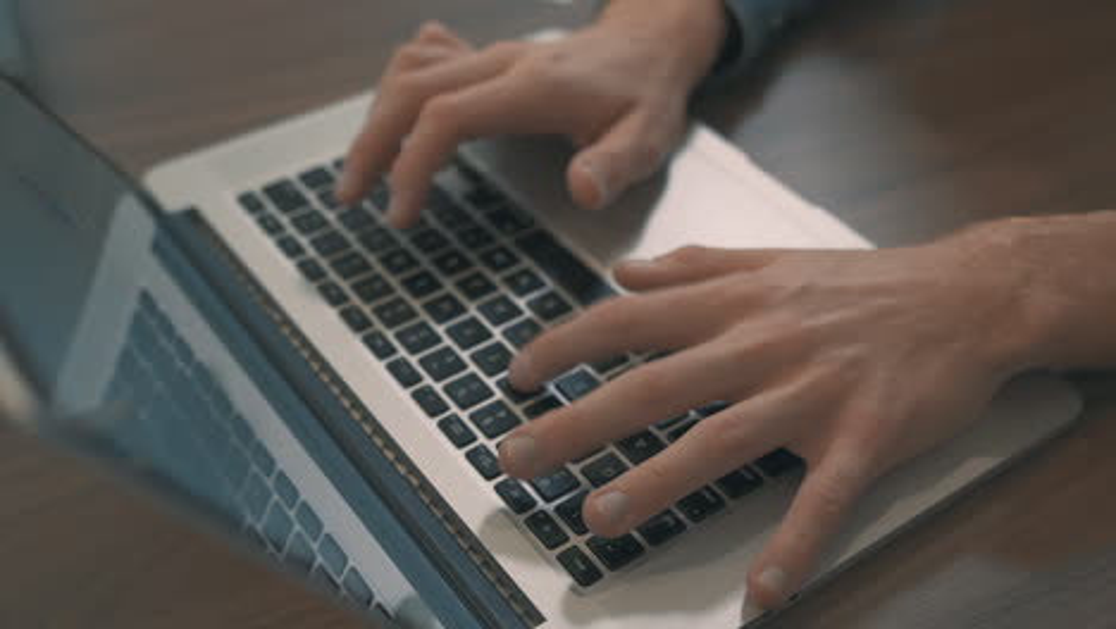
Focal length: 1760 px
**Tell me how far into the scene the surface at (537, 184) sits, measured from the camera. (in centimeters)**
87.7 cm

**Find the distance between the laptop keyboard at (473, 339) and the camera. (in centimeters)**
78.6 cm

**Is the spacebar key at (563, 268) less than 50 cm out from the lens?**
No

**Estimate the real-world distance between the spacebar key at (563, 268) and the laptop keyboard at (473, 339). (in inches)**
2.5 in

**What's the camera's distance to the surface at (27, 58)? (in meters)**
1.003 m

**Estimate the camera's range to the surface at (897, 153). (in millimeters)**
885 mm

